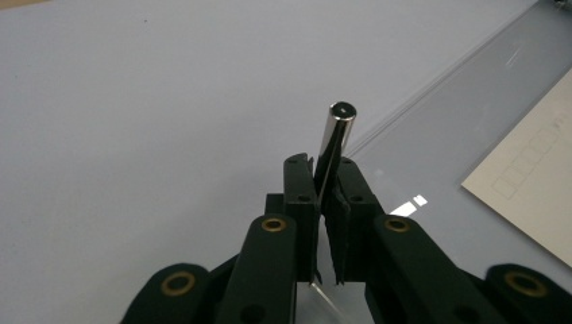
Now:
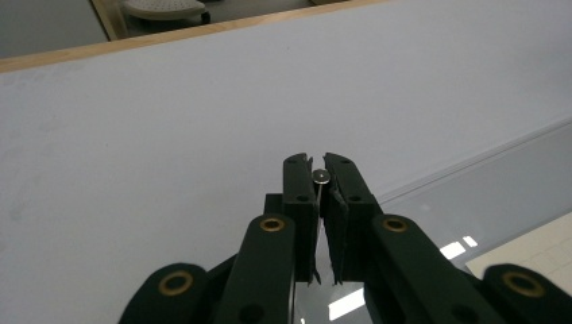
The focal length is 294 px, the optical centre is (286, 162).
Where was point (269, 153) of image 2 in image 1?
[78, 184]
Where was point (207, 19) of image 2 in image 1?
out of view
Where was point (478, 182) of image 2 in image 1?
hidden
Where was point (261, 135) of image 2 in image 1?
[73, 157]
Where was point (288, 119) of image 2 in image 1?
[120, 127]
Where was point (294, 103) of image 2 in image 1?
[135, 101]
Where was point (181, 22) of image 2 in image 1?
out of view
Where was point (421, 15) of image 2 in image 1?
out of view
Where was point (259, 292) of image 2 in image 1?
on the gripper
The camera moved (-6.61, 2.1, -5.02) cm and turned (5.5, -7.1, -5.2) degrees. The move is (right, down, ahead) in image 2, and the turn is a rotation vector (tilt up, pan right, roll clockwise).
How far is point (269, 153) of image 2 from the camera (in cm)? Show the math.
In image 1: (78, 184)
Lens distortion: small
Without the rotation = (78, 184) rotated by (-5.5, 7.1, 5.2) degrees = (125, 194)
Shift in x = 125 − 269 = -144 px
Pixels from centre = 125 − 286 = -161 px
Depth = (focal length × move right − pixels from centre × move ahead) / shift = (294 × (-6.61) − (-161) × (-5.02)) / (-144) = (-1943.34 − 808.22) / (-144) = -2751.56 / (-144) = 19.1 cm
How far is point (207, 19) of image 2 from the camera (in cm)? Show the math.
In image 1: out of view, so can't triangulate
Depth ≈ 164.3 cm
